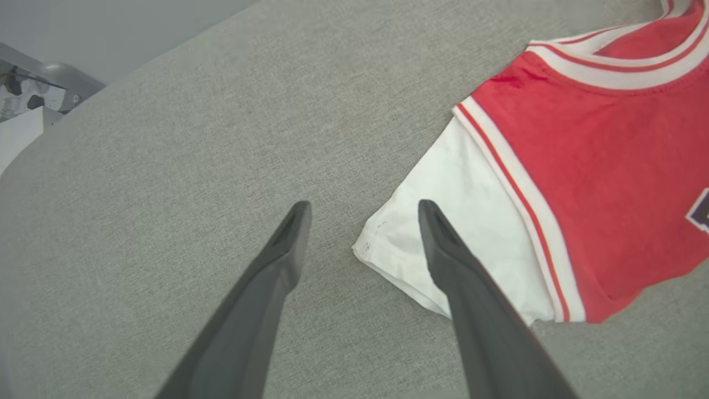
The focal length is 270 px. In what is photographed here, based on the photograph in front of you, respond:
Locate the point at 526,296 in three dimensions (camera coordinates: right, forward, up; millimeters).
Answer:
(113, 174, -70)

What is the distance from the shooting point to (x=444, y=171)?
19.0 cm

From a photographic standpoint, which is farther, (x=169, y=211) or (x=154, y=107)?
(x=154, y=107)

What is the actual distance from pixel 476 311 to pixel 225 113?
22.4 cm

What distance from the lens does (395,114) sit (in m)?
0.203

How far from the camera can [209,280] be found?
0.196m

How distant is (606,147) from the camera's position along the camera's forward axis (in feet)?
0.555

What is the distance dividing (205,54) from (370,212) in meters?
0.205

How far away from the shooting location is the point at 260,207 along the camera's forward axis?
20.0cm

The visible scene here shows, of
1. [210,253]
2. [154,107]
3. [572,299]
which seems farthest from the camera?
[154,107]

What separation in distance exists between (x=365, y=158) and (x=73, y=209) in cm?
25.2

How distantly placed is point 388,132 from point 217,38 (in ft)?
0.595

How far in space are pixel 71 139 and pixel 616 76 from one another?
44.6 centimetres

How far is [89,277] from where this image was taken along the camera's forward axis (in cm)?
20.9

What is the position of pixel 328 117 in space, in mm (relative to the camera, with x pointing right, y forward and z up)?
(-19, 207, 55)

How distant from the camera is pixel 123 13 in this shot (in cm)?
37.8

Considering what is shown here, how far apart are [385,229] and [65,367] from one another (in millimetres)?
285

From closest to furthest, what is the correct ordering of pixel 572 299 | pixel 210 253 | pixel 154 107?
pixel 572 299, pixel 210 253, pixel 154 107

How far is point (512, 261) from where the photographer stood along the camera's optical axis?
0.586ft

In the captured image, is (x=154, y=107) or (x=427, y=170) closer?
(x=427, y=170)

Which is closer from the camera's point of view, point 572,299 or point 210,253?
point 572,299

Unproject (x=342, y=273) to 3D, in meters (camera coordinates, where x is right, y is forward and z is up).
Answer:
(-0.008, 0.189, -0.059)

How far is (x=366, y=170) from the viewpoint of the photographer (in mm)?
198
